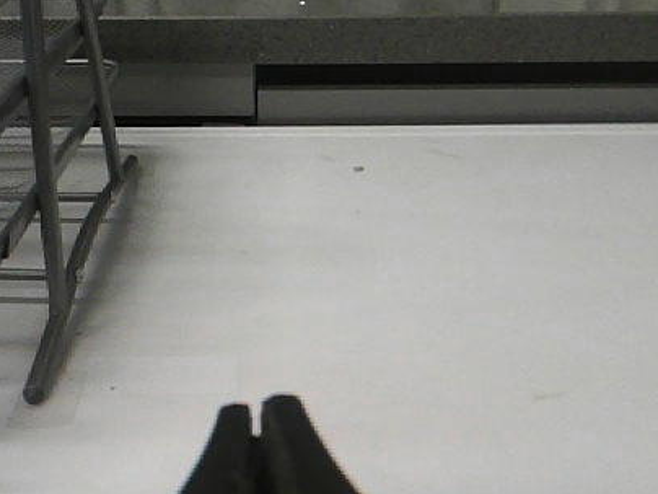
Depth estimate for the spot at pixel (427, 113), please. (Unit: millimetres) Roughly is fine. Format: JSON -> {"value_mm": 694}
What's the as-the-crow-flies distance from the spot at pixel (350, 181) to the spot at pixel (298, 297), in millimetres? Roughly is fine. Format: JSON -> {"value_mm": 158}
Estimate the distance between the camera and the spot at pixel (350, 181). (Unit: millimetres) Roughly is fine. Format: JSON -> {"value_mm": 596}
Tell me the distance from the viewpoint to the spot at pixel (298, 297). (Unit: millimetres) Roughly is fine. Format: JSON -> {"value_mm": 463}
